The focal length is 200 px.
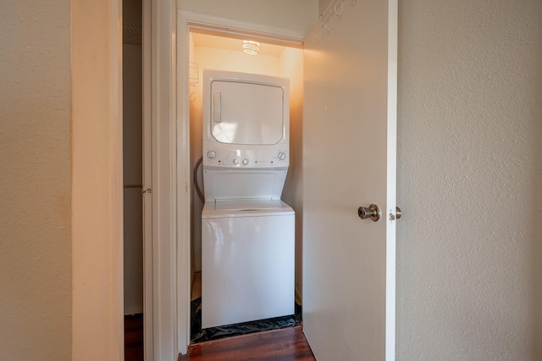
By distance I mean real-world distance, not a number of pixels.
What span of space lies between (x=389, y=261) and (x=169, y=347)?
1.22 meters

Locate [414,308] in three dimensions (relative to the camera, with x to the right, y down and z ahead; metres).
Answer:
(0.49, 0.44, 0.69)

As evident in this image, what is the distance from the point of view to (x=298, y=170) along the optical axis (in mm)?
1940

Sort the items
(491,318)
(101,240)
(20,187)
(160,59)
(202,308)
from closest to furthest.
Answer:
(20,187)
(101,240)
(491,318)
(160,59)
(202,308)

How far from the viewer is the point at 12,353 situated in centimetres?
30

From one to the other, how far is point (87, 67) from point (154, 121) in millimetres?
721

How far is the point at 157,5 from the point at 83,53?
92cm

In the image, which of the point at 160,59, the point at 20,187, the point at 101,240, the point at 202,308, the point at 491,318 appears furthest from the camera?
the point at 202,308

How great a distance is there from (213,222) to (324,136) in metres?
0.97

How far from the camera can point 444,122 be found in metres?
0.59

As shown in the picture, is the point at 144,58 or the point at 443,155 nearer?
the point at 443,155

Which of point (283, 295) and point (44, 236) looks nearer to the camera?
point (44, 236)

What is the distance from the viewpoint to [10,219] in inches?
11.7

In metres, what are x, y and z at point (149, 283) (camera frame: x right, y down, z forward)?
(-0.65, 0.55, 1.06)

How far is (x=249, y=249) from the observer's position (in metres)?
1.50

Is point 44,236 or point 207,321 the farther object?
point 207,321

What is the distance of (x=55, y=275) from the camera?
313 mm

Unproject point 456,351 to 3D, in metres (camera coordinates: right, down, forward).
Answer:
(0.52, 0.48, 0.56)

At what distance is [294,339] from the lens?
1.39 m

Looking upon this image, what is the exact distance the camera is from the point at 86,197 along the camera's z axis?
364 millimetres

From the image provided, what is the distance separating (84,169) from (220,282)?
1.33 metres

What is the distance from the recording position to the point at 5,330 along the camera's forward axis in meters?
0.30

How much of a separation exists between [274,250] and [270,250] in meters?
0.03
